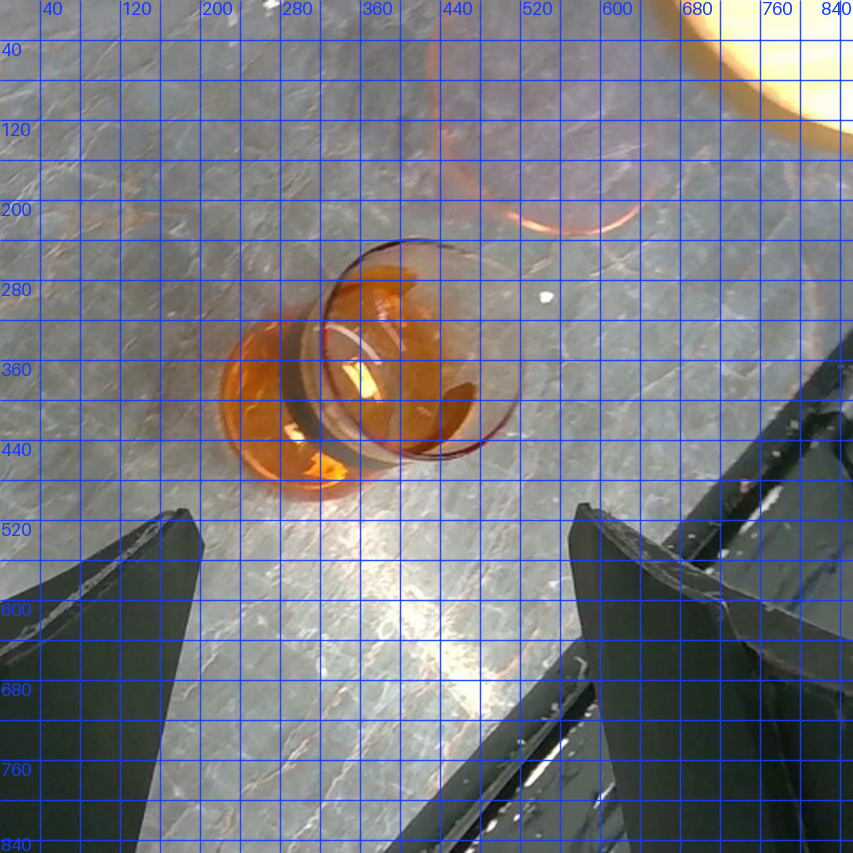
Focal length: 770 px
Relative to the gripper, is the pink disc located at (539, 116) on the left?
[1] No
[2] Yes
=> 1
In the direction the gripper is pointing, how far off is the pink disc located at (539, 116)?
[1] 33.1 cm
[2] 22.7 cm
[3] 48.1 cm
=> 1
